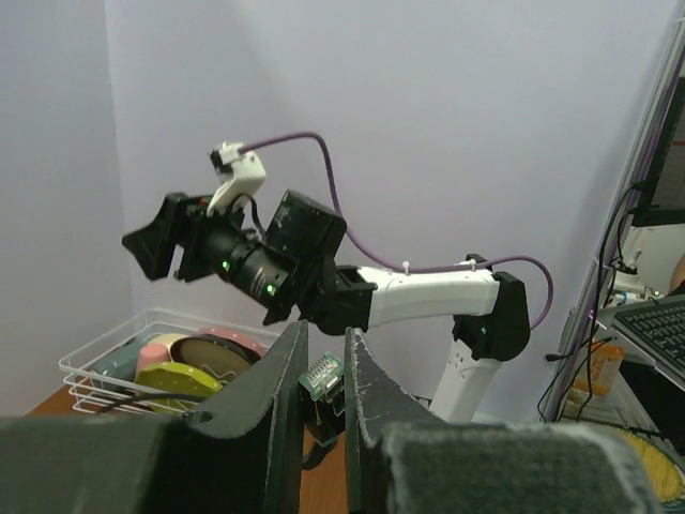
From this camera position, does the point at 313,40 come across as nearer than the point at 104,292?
Yes

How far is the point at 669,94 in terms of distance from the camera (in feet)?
2.120

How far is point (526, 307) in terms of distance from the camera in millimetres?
549

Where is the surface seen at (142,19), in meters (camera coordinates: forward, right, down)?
(0.823, -0.412, -0.479)

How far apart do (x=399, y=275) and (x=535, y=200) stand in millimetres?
428

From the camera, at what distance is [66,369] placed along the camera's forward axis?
781mm

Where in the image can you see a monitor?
(670, 162)

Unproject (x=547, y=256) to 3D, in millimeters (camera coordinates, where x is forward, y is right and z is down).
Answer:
(819, 391, -8)

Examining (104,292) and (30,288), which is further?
(104,292)

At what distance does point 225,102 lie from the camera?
0.845 metres

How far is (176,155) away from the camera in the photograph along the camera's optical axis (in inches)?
35.83

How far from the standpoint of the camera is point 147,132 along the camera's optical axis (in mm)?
904

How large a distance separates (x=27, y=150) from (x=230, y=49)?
1.337 ft

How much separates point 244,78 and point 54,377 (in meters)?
0.738

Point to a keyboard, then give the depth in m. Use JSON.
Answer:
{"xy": [654, 327], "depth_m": 0.661}

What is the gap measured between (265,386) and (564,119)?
31.66 inches

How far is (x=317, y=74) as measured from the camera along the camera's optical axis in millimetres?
790

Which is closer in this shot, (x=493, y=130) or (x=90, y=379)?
(x=493, y=130)

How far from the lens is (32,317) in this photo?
79.4 cm
